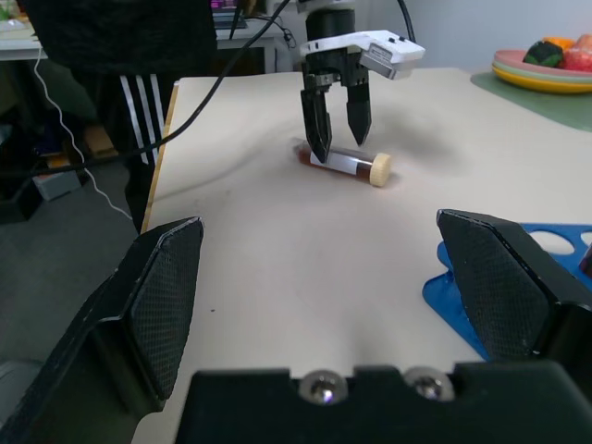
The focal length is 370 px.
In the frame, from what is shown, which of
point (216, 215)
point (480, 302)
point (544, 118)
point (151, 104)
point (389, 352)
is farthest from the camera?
point (151, 104)

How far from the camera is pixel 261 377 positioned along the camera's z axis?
0.051 metres

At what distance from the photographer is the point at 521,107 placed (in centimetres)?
57.3

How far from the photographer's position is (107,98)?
0.918 meters

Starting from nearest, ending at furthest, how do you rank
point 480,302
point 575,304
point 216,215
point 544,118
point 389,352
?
point 575,304 → point 480,302 → point 389,352 → point 216,215 → point 544,118

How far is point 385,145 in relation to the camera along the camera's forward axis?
453 mm

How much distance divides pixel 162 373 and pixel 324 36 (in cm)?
35.8

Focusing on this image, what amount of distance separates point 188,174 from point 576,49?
2.314 ft

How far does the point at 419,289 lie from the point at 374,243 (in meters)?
0.057

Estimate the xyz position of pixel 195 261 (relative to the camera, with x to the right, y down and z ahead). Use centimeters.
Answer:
(-2.6, 1.1, 9.7)

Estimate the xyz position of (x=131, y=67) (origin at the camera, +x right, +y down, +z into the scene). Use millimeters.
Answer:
(-392, -372, 890)

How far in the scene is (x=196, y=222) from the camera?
0.101m

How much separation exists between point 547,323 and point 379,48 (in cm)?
30.6

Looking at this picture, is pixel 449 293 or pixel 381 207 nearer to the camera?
pixel 449 293

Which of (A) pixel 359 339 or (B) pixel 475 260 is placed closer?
(B) pixel 475 260

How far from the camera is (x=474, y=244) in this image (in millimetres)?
85

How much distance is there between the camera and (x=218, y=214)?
1.117ft

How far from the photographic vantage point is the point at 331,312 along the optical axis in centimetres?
24.8

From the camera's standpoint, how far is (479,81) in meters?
0.689

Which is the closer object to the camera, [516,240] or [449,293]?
[516,240]

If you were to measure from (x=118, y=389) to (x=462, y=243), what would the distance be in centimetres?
8.2

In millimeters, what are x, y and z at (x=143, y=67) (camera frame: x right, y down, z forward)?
(-365, -376, 894)

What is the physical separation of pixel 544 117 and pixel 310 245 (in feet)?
1.532
